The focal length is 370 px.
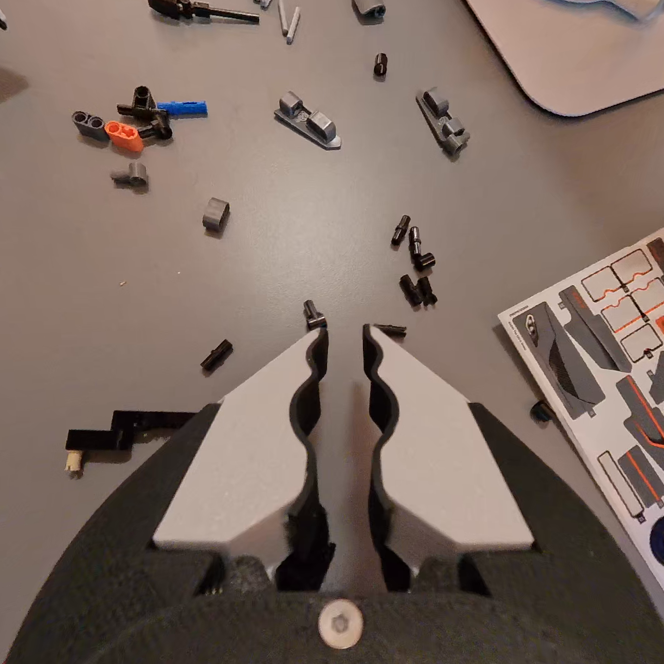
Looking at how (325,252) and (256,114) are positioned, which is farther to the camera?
(256,114)

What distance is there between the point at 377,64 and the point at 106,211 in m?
0.168

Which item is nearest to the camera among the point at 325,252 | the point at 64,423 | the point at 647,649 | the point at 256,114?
the point at 647,649

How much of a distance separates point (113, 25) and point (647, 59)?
0.325 m

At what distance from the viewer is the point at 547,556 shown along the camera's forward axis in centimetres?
5.7

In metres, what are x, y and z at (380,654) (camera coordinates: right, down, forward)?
(0.006, 0.041, 0.043)

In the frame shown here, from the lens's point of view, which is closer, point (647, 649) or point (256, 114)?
point (647, 649)

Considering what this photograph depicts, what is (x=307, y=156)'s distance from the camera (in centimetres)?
21.1

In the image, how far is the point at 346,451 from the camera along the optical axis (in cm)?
16.2

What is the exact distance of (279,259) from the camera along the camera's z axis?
0.623 ft

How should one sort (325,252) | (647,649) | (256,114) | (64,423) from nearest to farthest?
(647,649) < (64,423) < (325,252) < (256,114)

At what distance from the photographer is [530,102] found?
0.780 feet

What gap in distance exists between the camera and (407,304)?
0.188 metres

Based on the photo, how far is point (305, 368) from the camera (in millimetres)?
106

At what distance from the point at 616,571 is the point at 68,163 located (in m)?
0.253

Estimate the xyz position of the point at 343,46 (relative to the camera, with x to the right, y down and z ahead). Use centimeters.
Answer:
(0.8, -16.5, 23.7)

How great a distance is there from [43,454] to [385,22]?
0.296m

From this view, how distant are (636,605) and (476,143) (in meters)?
0.231

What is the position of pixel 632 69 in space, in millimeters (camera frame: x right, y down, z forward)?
(193, -165, 249)

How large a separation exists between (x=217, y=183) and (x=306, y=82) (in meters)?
0.082

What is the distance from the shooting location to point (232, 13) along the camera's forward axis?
0.230m

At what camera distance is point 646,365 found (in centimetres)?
18.7
